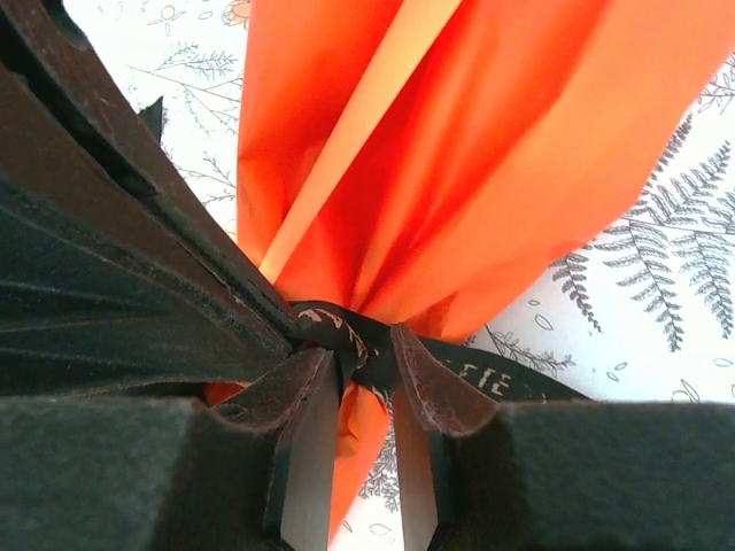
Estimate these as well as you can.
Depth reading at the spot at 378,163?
0.174 meters
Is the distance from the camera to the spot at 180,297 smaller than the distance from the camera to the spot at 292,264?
yes
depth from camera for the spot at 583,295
0.190 meters
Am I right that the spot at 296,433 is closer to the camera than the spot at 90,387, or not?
yes
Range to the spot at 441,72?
0.157 meters
